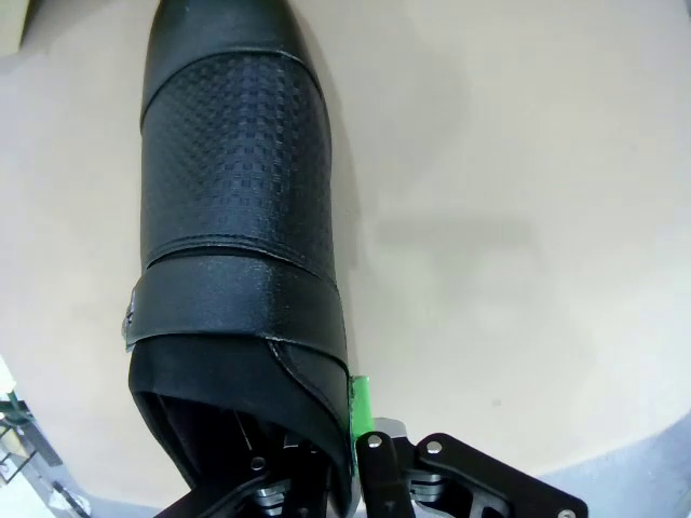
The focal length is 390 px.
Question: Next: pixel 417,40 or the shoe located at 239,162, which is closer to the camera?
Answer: The shoe located at 239,162

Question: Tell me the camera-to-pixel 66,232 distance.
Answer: 214 millimeters

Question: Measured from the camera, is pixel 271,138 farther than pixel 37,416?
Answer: No

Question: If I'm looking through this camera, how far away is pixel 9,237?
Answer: 222 millimeters

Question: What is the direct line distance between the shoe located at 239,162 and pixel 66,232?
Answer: 191 millimeters

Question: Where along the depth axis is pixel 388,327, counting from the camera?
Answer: 211 millimeters

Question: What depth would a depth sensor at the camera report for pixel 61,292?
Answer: 229 millimeters

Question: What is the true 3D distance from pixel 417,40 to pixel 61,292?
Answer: 278 millimeters

